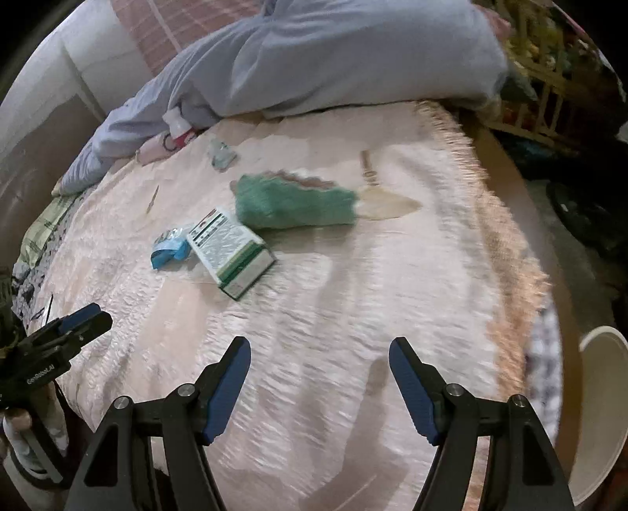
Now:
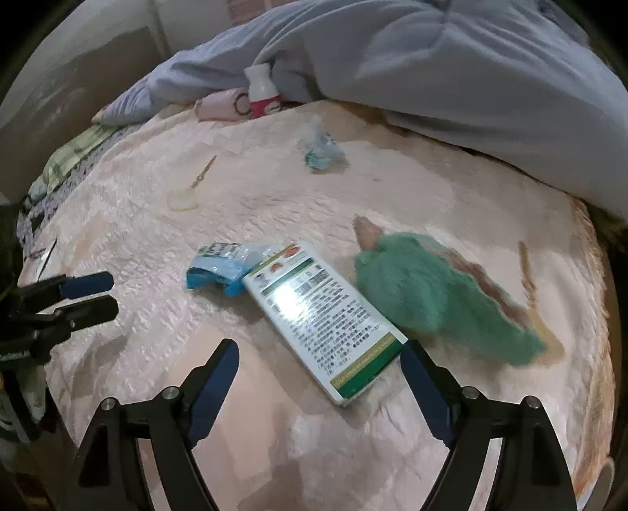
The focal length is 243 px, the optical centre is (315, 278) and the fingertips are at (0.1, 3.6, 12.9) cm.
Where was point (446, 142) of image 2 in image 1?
[302, 113]
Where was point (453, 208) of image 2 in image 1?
[307, 154]
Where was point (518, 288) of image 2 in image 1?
[357, 179]
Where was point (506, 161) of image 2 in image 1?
[344, 104]
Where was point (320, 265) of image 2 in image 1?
[223, 215]
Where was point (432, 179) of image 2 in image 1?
[293, 142]
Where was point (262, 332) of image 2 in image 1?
[196, 270]
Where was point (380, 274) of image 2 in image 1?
[236, 203]
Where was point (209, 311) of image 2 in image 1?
[166, 275]
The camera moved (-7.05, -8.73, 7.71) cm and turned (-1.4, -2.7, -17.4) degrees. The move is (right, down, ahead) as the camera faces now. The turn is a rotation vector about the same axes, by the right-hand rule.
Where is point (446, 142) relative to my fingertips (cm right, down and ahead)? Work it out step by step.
Match in image 1: (302, 113)
Lens distortion: too large to triangulate
Depth ≈ 19.0 cm
Right of the camera ≈ 13.2 cm
Down from the camera ≈ -13.7 cm
From the fingertips = (right, down, depth) - fingertips = (13.2, -13.7, 19.0) - (0.1, 3.6, 12.9) = (13.1, -17.3, 6.1) cm
If I closed now, would that point be between the fingertips? no
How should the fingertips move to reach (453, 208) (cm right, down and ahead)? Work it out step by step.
Match in image 1: (307, 154)
Lens distortion: too large to triangulate
Depth ≈ 17.7 cm
Right of the camera ≈ 11.7 cm
Down from the camera ≈ -6.0 cm
From the fingertips = (right, down, depth) - fingertips = (11.7, -6.0, 17.7) - (0.1, 3.6, 12.9) = (11.6, -9.6, 4.8) cm
If I closed now, would that point be between the fingertips? no
